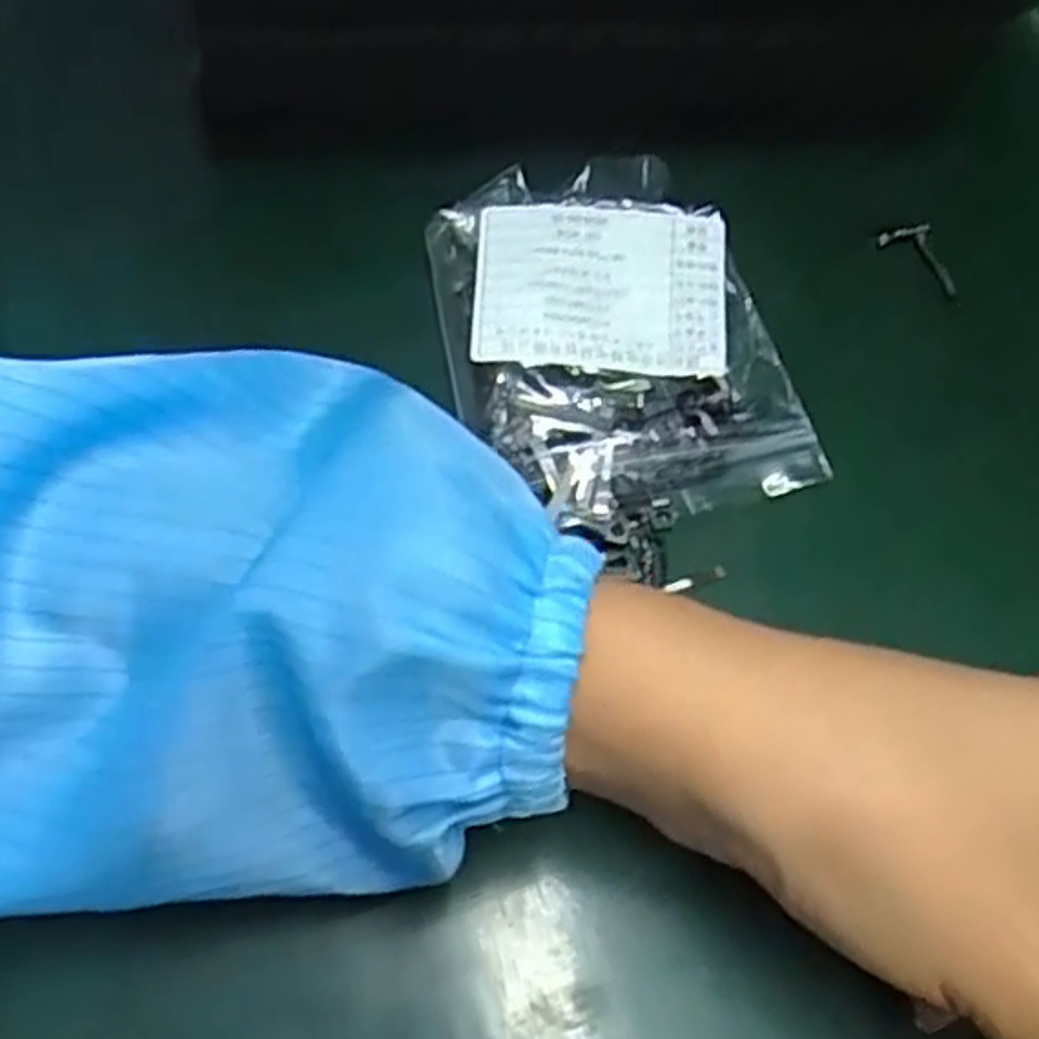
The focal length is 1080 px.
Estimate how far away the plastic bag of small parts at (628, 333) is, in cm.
30.1
